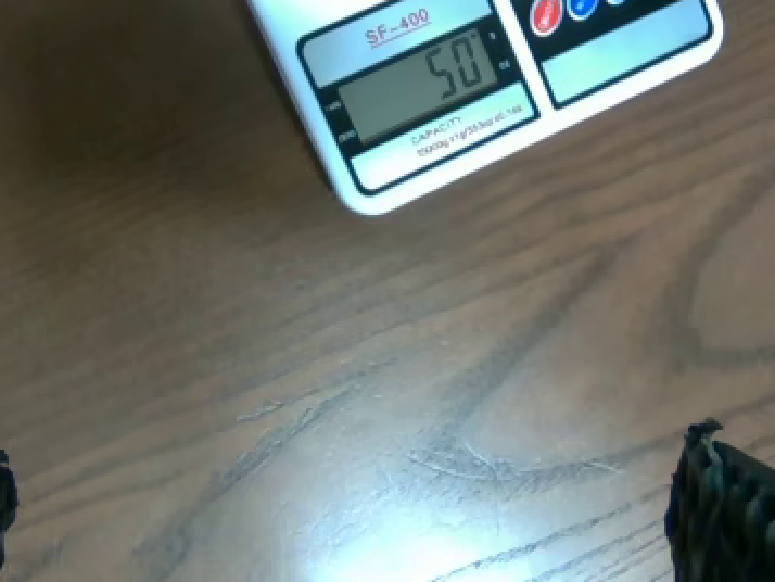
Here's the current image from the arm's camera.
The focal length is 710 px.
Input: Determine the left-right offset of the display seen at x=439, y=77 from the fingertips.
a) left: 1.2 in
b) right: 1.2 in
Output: b)
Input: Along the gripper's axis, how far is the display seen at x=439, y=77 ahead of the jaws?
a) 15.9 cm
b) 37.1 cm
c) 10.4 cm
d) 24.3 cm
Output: a)
